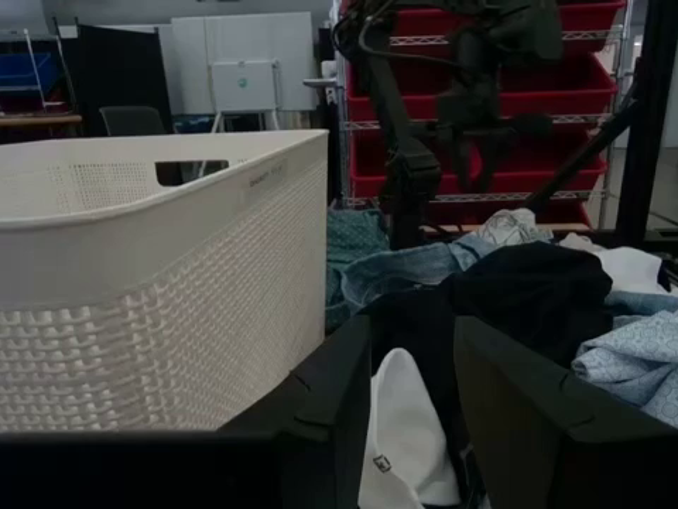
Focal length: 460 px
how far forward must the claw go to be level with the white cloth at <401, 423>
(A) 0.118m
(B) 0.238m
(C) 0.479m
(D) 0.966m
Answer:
A
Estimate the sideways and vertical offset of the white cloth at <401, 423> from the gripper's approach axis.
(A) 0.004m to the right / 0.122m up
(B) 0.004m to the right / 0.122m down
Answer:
B
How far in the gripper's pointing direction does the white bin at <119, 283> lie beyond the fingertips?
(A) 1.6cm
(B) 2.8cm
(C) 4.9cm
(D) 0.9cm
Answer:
B
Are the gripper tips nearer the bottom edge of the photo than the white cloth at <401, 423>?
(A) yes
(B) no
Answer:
B
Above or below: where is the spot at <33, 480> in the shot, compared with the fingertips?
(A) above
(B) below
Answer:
B
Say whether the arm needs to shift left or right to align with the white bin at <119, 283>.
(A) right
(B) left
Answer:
B
